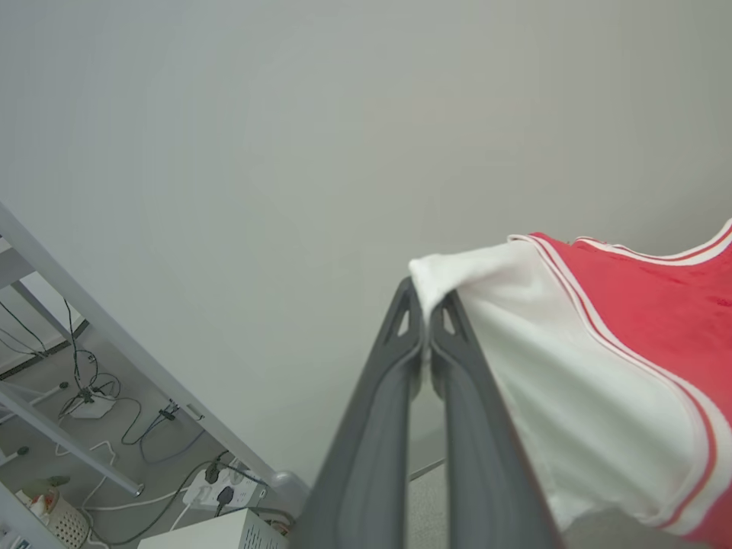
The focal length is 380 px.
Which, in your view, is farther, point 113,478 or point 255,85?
point 113,478

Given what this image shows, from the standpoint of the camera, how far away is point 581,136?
453 millimetres

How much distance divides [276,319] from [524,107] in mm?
420

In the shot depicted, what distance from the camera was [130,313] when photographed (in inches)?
19.56

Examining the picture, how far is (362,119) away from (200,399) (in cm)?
45.1

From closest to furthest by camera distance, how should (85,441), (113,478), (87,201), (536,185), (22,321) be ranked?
(87,201), (536,185), (113,478), (85,441), (22,321)

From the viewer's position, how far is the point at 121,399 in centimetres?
167.9

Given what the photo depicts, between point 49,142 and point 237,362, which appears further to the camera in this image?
point 237,362

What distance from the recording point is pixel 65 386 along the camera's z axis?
6.550 feet

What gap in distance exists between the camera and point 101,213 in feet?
1.442

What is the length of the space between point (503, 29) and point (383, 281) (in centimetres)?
33.7

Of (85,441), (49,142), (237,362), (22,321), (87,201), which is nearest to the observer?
(49,142)

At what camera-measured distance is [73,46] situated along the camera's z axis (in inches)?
13.93

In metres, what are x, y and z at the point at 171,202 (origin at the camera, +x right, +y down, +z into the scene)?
(-0.215, -0.081, 0.442)

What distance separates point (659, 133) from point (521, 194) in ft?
0.709

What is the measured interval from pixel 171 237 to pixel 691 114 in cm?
70.3

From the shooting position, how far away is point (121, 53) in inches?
14.41

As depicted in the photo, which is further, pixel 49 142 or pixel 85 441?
pixel 85 441

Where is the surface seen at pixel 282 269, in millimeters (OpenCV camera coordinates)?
(-103, -7, 491)

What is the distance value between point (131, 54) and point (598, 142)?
1.781 feet

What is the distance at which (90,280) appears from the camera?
0.472 meters

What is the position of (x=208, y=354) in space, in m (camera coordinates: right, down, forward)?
(-0.210, 0.109, 0.536)

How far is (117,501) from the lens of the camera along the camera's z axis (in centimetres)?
116.9
